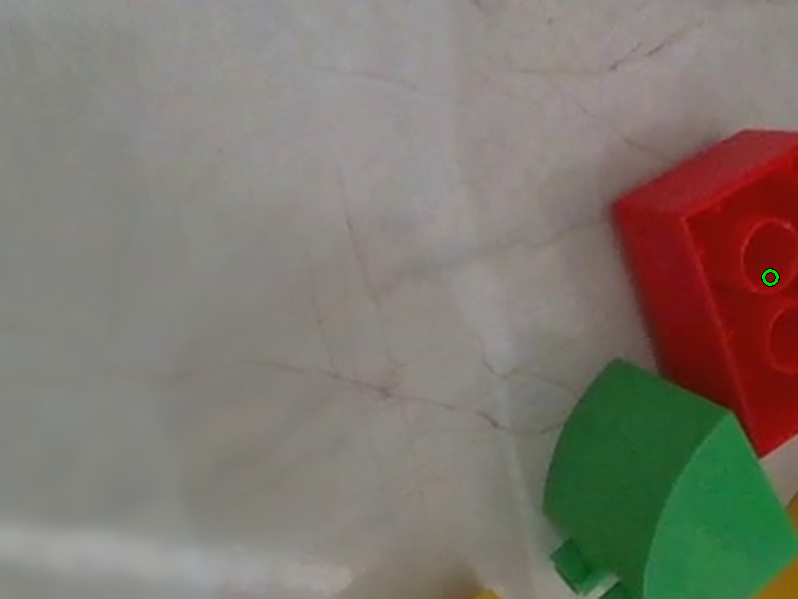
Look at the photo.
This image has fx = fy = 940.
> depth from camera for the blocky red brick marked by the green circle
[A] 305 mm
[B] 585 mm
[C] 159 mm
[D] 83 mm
C
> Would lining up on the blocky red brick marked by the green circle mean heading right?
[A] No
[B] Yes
B
